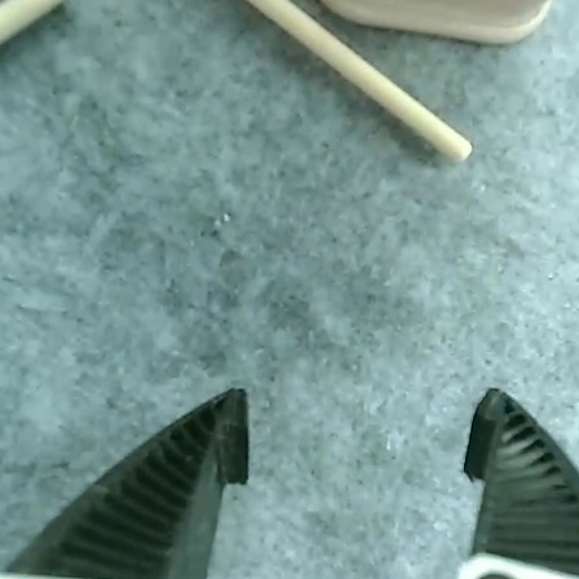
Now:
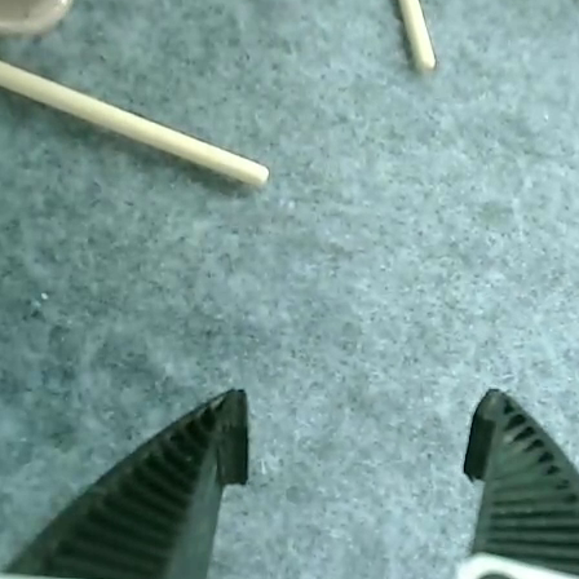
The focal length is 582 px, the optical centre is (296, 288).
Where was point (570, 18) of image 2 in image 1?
out of view
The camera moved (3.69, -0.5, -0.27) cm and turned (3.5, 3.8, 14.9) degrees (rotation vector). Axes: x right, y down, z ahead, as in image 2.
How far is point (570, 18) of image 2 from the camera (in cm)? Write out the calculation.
Match in image 1: out of view, so can't triangulate
Estimated depth ≈ 23.4 cm
